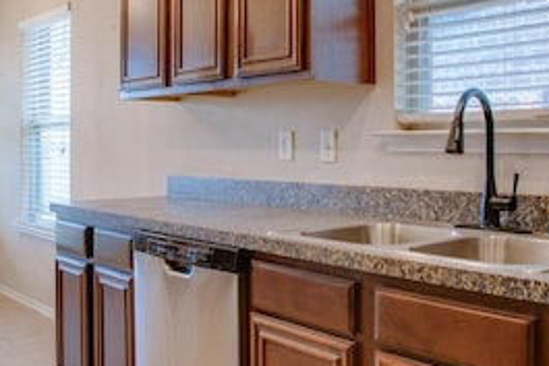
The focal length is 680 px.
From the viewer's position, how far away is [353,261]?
1717 mm

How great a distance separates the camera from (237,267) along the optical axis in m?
2.12

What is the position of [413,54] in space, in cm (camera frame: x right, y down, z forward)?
(51, -47, 243)

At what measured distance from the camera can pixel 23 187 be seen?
5.30m

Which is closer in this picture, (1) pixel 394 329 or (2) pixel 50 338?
(1) pixel 394 329

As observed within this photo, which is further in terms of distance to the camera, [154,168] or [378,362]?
[154,168]

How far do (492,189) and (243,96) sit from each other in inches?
58.3

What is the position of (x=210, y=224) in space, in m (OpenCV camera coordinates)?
(-0.21, 0.13, 2.31)

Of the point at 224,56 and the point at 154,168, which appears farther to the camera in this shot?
the point at 154,168

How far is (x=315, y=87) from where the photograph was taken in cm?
277

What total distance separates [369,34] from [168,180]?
1559 mm

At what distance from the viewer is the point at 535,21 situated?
2.07m

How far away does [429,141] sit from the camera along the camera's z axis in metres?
2.31

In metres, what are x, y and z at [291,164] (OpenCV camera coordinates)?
(0.08, -0.08, 2.91)

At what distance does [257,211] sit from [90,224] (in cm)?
74

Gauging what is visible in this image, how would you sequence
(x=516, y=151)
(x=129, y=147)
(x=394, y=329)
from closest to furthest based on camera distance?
1. (x=394, y=329)
2. (x=516, y=151)
3. (x=129, y=147)

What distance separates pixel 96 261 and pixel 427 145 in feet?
4.75

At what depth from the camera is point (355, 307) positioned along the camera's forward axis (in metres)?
1.76

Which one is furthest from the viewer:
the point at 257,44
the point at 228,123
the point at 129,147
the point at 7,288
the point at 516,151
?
the point at 7,288

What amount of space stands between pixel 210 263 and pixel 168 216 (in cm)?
45

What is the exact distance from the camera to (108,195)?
431 cm

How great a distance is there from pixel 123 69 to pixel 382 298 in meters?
2.13

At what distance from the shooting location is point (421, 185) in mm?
2363
